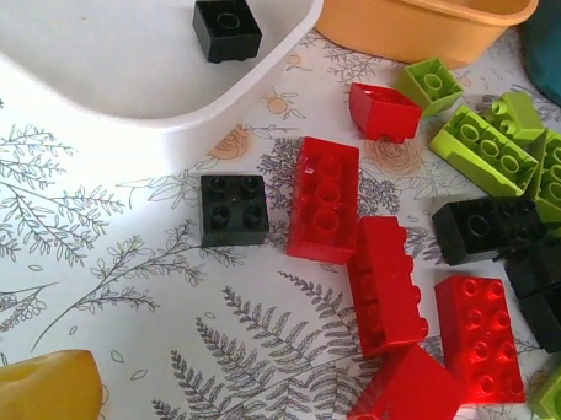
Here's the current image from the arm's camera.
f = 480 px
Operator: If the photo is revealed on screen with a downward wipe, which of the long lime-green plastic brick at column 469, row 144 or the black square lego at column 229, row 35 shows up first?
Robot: The black square lego.
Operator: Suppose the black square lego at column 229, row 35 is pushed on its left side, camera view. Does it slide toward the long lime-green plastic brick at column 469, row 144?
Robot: Yes.
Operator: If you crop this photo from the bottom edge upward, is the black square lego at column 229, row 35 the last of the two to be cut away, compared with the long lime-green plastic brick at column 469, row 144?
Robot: Yes.
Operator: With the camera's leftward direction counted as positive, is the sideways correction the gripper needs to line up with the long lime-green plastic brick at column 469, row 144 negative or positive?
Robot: Negative.
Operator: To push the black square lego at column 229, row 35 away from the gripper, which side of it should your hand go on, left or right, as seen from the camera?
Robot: Right.
